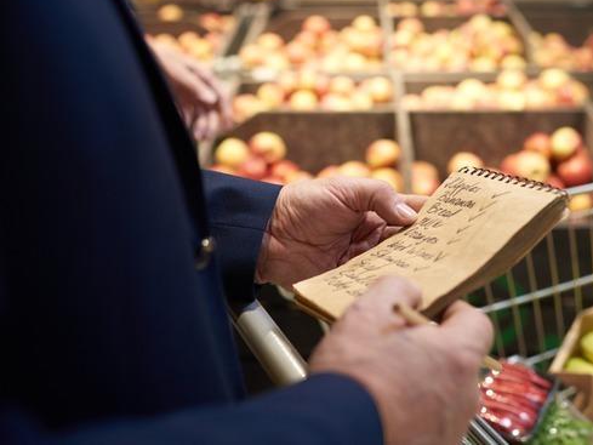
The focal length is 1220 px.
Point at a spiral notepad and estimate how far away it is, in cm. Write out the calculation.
Pixel: (446, 243)
Edge pixels: (303, 308), (563, 192)
Apparent size = sqrt((563 - 303)^2 + (308 - 192)^2) = 285 px
True size ≈ 20.6 cm
Distance from the camera = focal length * true size / apparent size = 1220 * 20.6 / 285 = 88.2 cm
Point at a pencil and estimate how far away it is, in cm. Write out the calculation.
Pixel: (425, 320)
Edge pixels: (394, 304), (500, 369)
Apparent size = sqrt((500 - 394)^2 + (369 - 304)^2) = 124 px
True size ≈ 8.2 cm
Distance from the camera = focal length * true size / apparent size = 1220 * 8.2 / 124 = 80.7 cm
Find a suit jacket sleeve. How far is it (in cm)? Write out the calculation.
Pixel: (238, 228)
Edge pixels: (237, 177), (241, 302)
Apparent size = sqrt((241 - 237)^2 + (302 - 177)^2) = 125 px
True size ≈ 10.3 cm
Distance from the camera = focal length * true size / apparent size = 1220 * 10.3 / 125 = 100.5 cm
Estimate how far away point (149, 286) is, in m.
0.752
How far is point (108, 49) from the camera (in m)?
0.748
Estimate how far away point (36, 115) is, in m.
0.723
